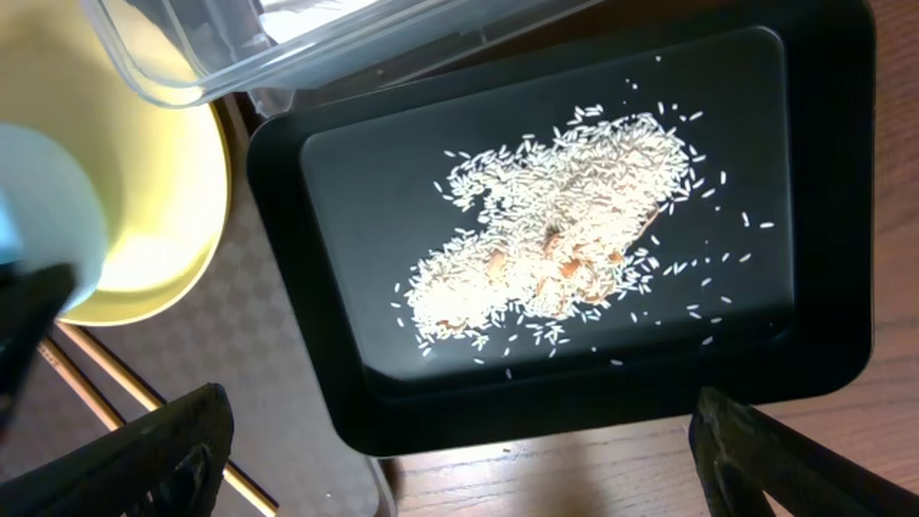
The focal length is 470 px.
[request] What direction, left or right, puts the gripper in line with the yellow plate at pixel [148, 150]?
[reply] left
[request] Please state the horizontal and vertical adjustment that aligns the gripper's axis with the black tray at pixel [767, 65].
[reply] 14.8 centimeters right / 6.3 centimeters up
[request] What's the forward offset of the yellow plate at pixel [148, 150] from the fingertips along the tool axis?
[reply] 18.5 centimeters
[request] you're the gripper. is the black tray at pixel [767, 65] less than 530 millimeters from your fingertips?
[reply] yes
